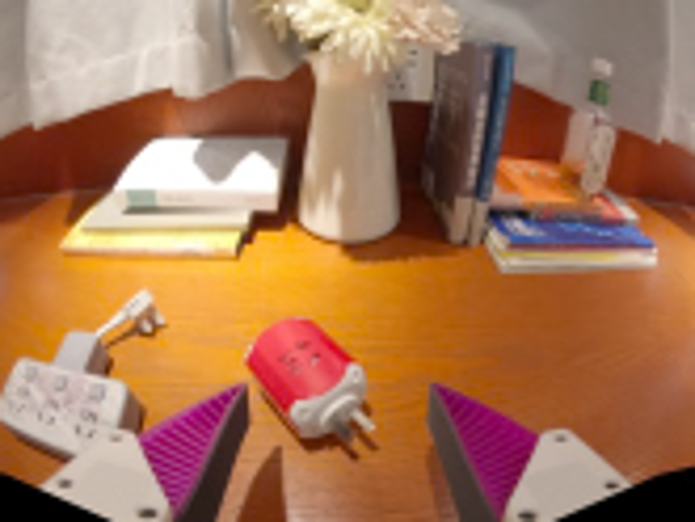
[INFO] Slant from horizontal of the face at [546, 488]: 33°
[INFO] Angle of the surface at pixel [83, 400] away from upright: 88°
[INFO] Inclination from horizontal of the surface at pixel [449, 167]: 89°
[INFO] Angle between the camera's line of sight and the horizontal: 37°
